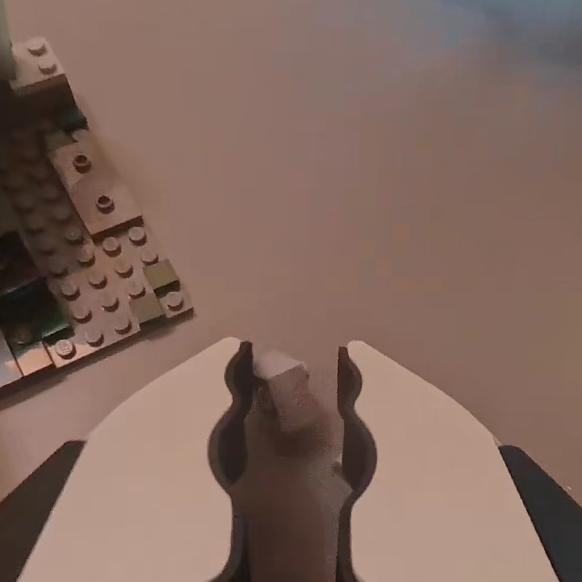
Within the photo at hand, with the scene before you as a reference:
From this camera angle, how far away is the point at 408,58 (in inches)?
8.93

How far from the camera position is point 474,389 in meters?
0.162

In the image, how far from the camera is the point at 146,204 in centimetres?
18.3

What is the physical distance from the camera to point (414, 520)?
0.075 metres

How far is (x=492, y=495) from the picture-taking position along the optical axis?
79 millimetres

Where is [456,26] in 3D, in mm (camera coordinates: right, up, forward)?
(65, 98, 239)

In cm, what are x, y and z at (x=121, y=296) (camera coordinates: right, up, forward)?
(-4.8, -0.4, 16.3)

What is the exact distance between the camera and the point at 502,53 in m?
0.234

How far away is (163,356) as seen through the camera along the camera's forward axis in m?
0.158

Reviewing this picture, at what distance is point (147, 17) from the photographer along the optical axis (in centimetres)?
22.4

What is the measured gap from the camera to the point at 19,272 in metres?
0.145
